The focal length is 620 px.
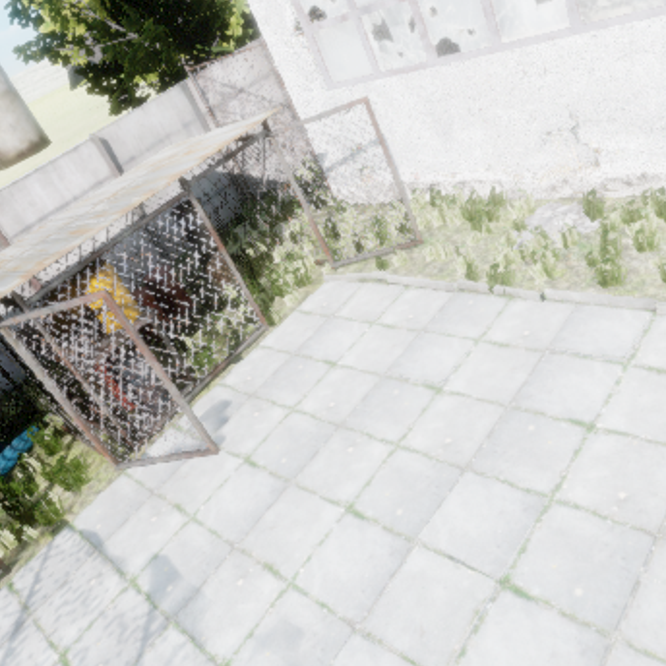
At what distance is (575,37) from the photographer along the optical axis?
28.8 feet

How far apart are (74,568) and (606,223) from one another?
8886mm

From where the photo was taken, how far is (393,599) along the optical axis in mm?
6049

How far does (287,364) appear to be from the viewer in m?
10.1

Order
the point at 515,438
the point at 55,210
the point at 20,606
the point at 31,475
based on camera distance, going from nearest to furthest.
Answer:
1. the point at 515,438
2. the point at 20,606
3. the point at 31,475
4. the point at 55,210

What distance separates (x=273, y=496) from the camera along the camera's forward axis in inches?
308

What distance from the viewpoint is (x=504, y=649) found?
529 centimetres

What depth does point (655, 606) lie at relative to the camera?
5.07m

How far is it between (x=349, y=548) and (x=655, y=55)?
7.59m

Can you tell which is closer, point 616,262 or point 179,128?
point 616,262

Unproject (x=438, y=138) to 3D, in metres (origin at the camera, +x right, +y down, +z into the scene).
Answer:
(2.01, -3.73, 11.57)

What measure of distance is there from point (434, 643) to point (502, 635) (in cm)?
58

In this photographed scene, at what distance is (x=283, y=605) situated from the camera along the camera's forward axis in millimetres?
6522

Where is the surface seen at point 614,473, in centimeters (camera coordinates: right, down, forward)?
(275, 135, 613)

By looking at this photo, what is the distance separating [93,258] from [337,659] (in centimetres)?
616

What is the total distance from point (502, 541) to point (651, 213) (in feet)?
17.4

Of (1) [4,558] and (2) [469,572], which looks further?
(1) [4,558]

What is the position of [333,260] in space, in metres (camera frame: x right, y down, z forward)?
(0.02, -1.51, 12.47)

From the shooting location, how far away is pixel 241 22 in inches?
659

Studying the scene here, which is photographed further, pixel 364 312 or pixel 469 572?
pixel 364 312

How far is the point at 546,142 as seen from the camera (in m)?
10.2

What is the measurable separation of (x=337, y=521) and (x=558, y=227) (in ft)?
19.3

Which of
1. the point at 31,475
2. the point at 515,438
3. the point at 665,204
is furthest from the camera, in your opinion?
the point at 31,475
